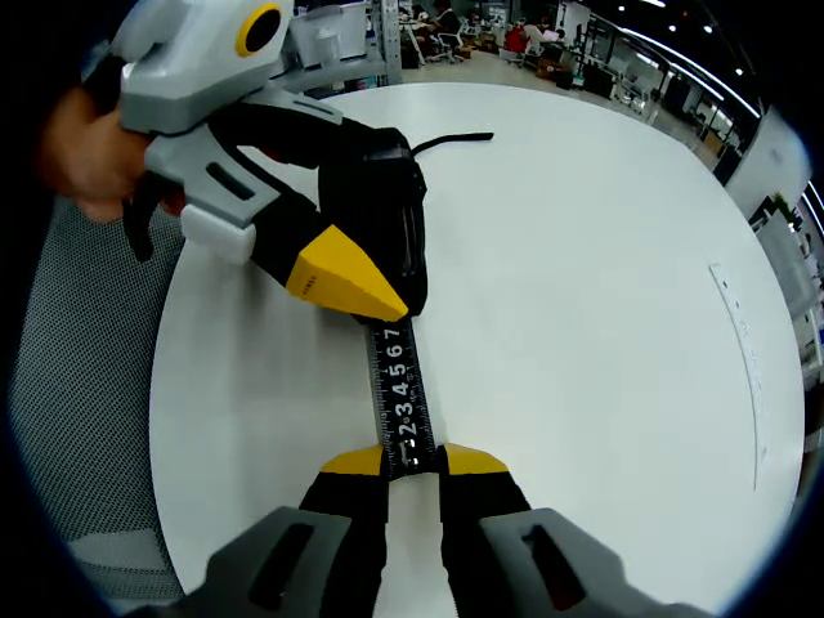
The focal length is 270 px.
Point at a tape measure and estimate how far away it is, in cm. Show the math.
Pixel: (402, 412)
Opposite edges: (375, 403), (424, 394)
Apparent span = sqrt((424 - 375)^2 + (403 - 394)^2) = 50 px
Actual span ≈ 2.3 cm
Depth = focal length * actual span / apparent span = 270 * 2.3 / 50 = 12.4 cm
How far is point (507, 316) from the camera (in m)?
0.15
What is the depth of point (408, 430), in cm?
11.4
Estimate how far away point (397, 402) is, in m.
0.12
